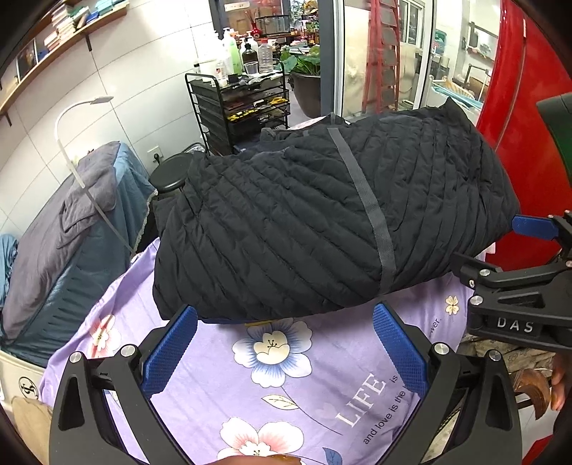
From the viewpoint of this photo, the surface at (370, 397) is 267 mm away.
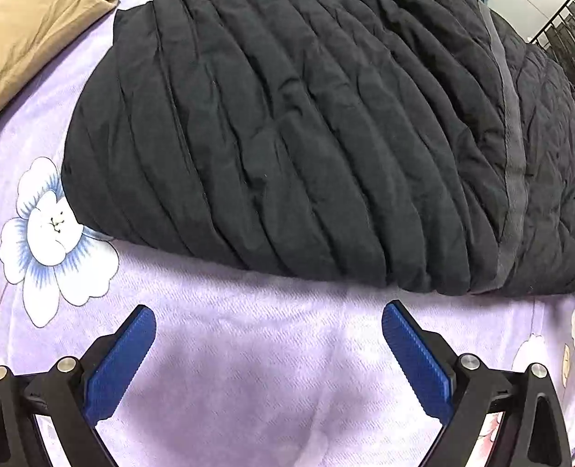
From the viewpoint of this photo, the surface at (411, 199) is 131 mm away.
